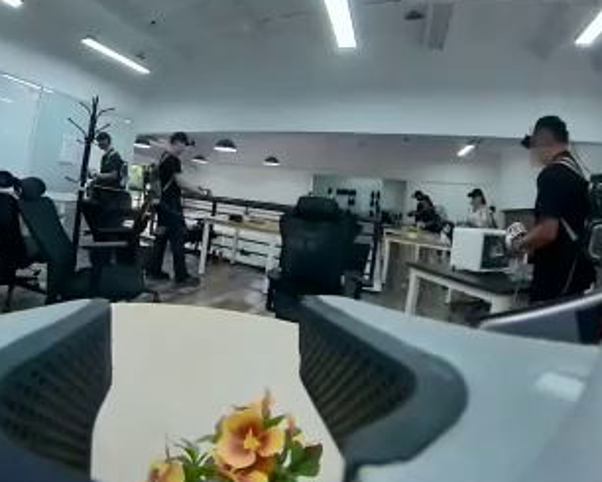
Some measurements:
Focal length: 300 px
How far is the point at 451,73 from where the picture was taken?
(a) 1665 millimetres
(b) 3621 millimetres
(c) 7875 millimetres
(b) 3621 millimetres
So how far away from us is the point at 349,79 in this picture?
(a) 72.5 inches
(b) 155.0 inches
(b) 155.0 inches
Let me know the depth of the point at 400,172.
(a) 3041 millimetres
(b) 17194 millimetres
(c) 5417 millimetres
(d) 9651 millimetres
(c) 5417 millimetres
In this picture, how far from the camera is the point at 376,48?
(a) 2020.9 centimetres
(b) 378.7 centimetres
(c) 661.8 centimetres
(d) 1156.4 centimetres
(b) 378.7 centimetres
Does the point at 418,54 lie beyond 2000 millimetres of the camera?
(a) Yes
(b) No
(a) Yes
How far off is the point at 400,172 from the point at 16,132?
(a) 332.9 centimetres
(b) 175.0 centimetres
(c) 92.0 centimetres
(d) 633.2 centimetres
(d) 633.2 centimetres
